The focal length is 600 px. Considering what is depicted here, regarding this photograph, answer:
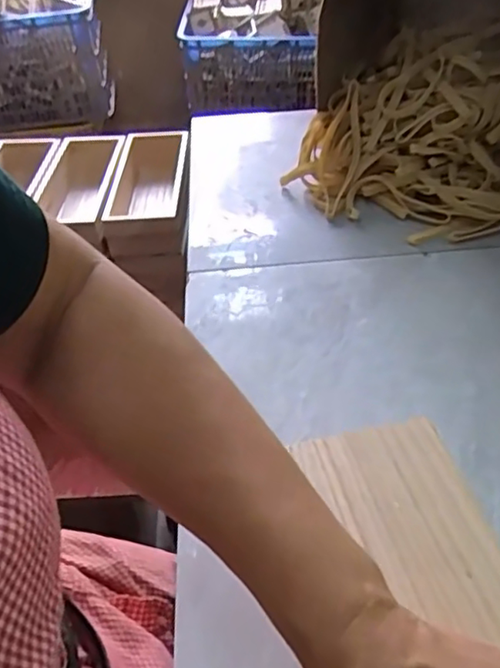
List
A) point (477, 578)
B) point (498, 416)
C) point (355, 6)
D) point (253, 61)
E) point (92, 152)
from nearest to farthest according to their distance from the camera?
point (477, 578), point (498, 416), point (355, 6), point (92, 152), point (253, 61)

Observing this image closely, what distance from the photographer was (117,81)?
7.014ft

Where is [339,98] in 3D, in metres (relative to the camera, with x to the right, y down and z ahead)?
(0.113, -0.291, 0.767)

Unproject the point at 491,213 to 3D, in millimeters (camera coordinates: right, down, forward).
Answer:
(265, -130, 658)

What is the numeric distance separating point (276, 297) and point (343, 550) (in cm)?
36.6

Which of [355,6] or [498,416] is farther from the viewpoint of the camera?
[355,6]

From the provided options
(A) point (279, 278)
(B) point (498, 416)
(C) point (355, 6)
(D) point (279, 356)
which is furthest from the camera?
(C) point (355, 6)

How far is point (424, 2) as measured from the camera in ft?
2.356

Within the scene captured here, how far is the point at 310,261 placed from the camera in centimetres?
63.9

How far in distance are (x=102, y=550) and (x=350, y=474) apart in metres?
0.219

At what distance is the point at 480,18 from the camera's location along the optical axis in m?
0.707

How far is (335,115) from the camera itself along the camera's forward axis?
748 millimetres

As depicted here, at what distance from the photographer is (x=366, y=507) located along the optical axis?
1.085 ft

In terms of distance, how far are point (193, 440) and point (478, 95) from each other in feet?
1.916

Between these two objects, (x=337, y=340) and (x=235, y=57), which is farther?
(x=235, y=57)

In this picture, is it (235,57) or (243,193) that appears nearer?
(243,193)

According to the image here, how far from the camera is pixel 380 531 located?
31.9 cm

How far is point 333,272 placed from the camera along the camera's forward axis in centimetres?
62.3

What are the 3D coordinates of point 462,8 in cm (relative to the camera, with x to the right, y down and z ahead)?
(24.7, -37.5, 71.2)

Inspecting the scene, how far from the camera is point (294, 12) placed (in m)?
1.985

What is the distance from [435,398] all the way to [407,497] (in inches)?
6.27

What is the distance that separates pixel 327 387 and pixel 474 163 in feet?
1.186

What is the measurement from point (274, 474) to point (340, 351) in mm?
280
